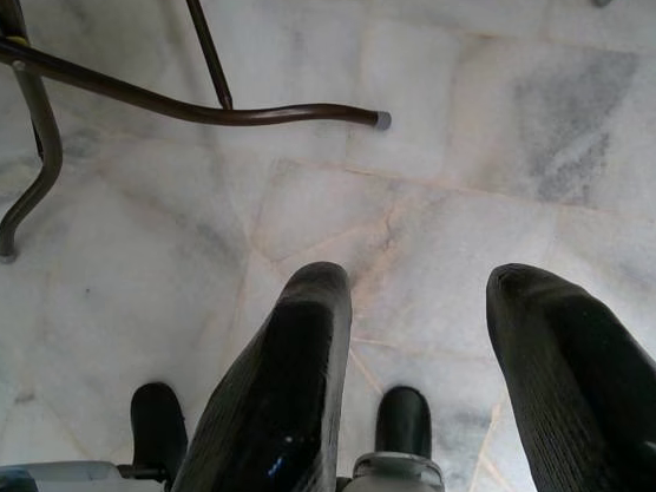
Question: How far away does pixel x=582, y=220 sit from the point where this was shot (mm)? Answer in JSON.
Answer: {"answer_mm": 650}

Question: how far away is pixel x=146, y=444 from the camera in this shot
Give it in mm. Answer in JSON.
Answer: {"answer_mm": 627}

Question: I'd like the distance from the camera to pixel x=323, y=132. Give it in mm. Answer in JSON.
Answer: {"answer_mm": 738}

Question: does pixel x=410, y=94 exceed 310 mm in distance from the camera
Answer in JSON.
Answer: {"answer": true}

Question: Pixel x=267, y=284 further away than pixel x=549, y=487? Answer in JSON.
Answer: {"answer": true}

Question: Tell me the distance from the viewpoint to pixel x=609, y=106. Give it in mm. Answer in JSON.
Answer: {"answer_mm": 678}

